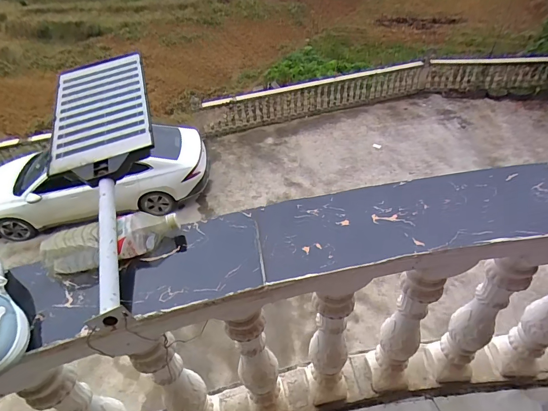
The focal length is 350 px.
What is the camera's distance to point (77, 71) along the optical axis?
0.876m

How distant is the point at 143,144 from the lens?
2.235ft

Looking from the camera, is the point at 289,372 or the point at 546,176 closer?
the point at 546,176

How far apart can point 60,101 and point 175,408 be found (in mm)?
794

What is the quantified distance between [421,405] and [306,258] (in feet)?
2.832

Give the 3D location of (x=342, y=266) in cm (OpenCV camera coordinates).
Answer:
(11.0, 9.8, 56.0)

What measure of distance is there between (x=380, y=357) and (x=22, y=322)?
0.930 meters

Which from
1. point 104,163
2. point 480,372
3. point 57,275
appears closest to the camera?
point 57,275

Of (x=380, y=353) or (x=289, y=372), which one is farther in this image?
(x=289, y=372)

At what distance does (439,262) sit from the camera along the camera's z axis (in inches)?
23.42

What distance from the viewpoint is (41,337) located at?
520 mm

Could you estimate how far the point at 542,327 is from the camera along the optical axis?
0.950 meters

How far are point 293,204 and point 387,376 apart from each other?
0.746 meters

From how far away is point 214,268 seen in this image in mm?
661

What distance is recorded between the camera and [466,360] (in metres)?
1.030

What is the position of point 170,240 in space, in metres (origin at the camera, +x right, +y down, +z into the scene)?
(-0.197, 0.068, 0.660)

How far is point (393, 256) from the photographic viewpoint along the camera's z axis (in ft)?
1.860

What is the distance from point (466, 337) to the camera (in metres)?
0.951

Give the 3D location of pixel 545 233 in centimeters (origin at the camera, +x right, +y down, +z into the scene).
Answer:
(45.6, 4.7, 58.1)

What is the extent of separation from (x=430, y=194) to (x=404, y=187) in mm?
48

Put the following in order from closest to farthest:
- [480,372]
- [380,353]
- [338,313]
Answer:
[338,313] < [380,353] < [480,372]

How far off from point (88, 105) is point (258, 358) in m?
0.724

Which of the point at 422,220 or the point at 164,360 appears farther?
the point at 164,360
